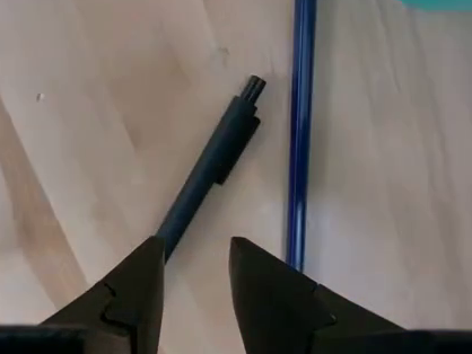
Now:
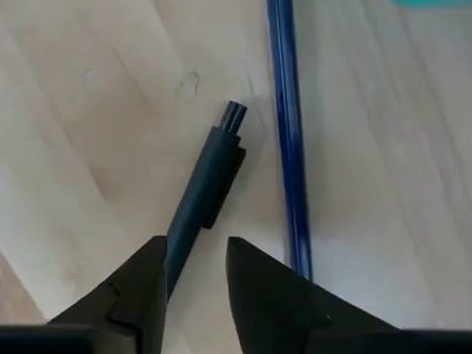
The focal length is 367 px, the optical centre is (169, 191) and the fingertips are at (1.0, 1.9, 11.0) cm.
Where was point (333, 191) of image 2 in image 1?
[332, 165]
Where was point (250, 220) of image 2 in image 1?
[257, 179]
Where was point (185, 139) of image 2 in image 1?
[210, 103]
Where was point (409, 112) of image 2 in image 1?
[407, 103]
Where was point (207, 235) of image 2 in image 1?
[217, 190]
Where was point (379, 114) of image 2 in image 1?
[380, 102]
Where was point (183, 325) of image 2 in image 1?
[187, 272]
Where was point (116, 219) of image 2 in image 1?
[142, 167]
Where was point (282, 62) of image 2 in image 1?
[301, 49]
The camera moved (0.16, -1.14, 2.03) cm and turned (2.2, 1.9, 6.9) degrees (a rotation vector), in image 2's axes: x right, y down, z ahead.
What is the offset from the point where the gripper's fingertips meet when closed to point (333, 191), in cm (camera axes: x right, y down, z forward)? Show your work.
Same point in image 1: (332, 165)
Lens distortion: small
With the camera's turn undone = (332, 165) rotated by (-2.2, -1.9, -6.9) degrees = (314, 161)
Parallax in y = 161 - 191 = -30 px
Pixels from centre = 161 - 191 = -30 px
Depth = (focal length × move down - pixels from centre × move ahead) / parallax = (367 × (-1.14) - (-30) × 2.03) / (-30) = (-418.38 - (-60.9)) / (-30) = -357.48 / (-30) = 11.9 cm
Right of the camera = (x - centre x) × depth / focal length = (333 - 169) × 11.9 / 367 = 5.3 cm
Down from the camera = (y - centre y) × depth / focal length = (191 - 191) × 11.9 / 367 = 0.0 cm
Offset = (right, down, depth) - fingertips = (5.3, 0.0, 11.9) - (1.0, 1.9, 11.0) = (4.3, -1.9, 0.9) cm
If I closed now, would that point be between the fingertips? no
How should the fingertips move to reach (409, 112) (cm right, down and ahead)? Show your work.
Same point in image 1: (407, 103)
Lens distortion: small
With the camera's turn undone = (407, 103) rotated by (-2.2, -1.9, -6.9) degrees = (377, 93)
Parallax in x = 377 - 409 = -32 px
Pixels from centre = 377 - 169 = 208 px
Depth = (focal length × move right - pixels from centre × move ahead) / parallax = (367 × 0.16 - 208 × 2.03) / (-32) = (58.72 - 422.24) / (-32) = -363.52 / (-32) = 11.4 cm
Right of the camera = (x - centre x) × depth / focal length = (409 - 169) × 11.4 / 367 = 7.5 cm
Down from the camera = (y - centre y) × depth / focal length = (112 - 191) × 11.4 / 367 = -2.5 cm
Offset = (right, down, depth) - fingertips = (7.5, -2.5, 11.4) - (1.0, 1.9, 11.0) = (6.5, -4.4, 0.4) cm
If I closed now, would that point be between the fingertips? no
